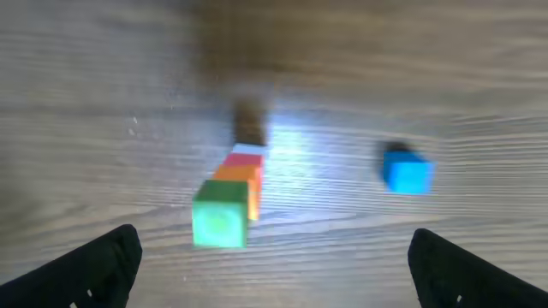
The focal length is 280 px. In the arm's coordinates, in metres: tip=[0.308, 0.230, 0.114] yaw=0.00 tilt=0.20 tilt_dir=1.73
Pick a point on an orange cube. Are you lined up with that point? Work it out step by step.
Orange cube: pixel (235, 172)
Going straight down, the gripper lands at: (280, 148)
Error right in the picture ≈ -0.024 m
Error up in the picture ≈ 0.004 m
Picture right, in the arm's axes = (cos(yaw), sin(yaw)) = (cos(0.00), sin(0.00)) = (1.000, 0.000)
Picture up, in the arm's axes = (-sin(yaw), cos(yaw)) = (0.000, 1.000)
Move = error right × picture right + error up × picture up = -0.024 × (1.000, 0.000) + 0.004 × (0.000, 1.000) = (-0.024, 0.004) m
Target = tip + move = (0.308, 0.230) + (-0.024, 0.004) = (0.284, 0.234) m
Distance to move = √((-0.024)² + 0.004²) = 0.024 m
Lined up (within 0.02 m)? 0.024 ≥ 0.02, so no
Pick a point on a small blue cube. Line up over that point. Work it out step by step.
Small blue cube: pixel (407, 174)
Going straight down, the gripper lands at: (280, 148)
Error right in the picture ≈ 0.091 m
Error up in the picture ≈ -0.009 m
Picture right, in the arm's axes = (cos(yaw), sin(yaw)) = (cos(0.00), sin(0.00)) = (1.000, 0.000)
Picture up, in the arm's axes = (-sin(yaw), cos(yaw)) = (0.000, 1.000)
Move = error right × picture right + error up × picture up = 0.091 × (1.000, 0.000) + (-0.009) × (0.000, 1.000) = (0.091, -0.009) m
Target = tip + move = (0.308, 0.230) + (0.091, -0.009) = (0.399, 0.221) m
Distance to move = √(0.091² + (-0.009)²) = 0.091 m
Lined up before the move (within 0.02 m)? 0.091 ≥ 0.02, so no
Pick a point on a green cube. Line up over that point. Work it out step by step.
Green cube: pixel (221, 216)
Going straight down, the gripper lands at: (280, 148)
Error right in the picture ≈ -0.024 m
Error up in the picture ≈ -0.001 m
Picture right, in the arm's axes = (cos(yaw), sin(yaw)) = (cos(0.00), sin(0.00)) = (1.000, 0.000)
Picture up, in the arm's axes = (-sin(yaw), cos(yaw)) = (0.000, 1.000)
Move = error right × picture right + error up × picture up = -0.024 × (1.000, 0.000) + (-0.001) × (0.000, 1.000) = (-0.024, -0.001) m
Target = tip + move = (0.308, 0.230) + (-0.024, -0.001) = (0.284, 0.229) m
Distance to move = √((-0.024)² + (-0.001)²) = 0.024 m
Lined up before the move (within 0.02 m)? 0.024 ≥ 0.02, so no
